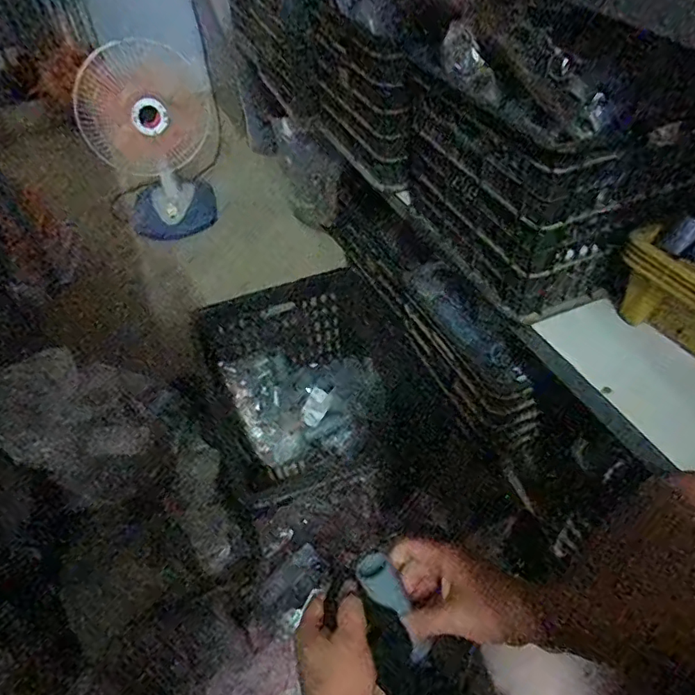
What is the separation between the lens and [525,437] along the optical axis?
996 mm

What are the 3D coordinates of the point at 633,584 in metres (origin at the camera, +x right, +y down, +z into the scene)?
(0.252, 0.209, 0.485)

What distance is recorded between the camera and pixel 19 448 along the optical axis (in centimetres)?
82.2

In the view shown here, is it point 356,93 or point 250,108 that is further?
point 250,108

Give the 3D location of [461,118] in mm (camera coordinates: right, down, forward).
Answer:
(160, -323, 776)

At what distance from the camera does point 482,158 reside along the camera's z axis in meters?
0.765

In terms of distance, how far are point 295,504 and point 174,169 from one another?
1330 millimetres

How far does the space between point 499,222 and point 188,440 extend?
26.34 inches

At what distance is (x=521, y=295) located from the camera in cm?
79.5

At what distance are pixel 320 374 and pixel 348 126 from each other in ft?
1.718

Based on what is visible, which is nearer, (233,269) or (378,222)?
(378,222)

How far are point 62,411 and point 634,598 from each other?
0.842 meters

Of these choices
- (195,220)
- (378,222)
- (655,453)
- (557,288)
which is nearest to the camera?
(655,453)

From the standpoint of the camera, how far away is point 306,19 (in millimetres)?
1142

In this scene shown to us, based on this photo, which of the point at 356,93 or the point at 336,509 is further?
the point at 356,93

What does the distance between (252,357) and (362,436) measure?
0.943 feet

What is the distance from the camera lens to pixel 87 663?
701 mm

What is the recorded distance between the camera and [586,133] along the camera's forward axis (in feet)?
2.221

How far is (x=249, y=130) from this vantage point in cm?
210.9

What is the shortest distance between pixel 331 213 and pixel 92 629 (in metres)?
1.107

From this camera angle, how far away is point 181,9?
6.505 feet

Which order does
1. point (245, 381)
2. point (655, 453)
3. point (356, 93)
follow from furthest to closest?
1. point (245, 381)
2. point (356, 93)
3. point (655, 453)

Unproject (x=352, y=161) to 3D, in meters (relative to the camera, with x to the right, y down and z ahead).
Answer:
(0.011, -0.395, 1.169)
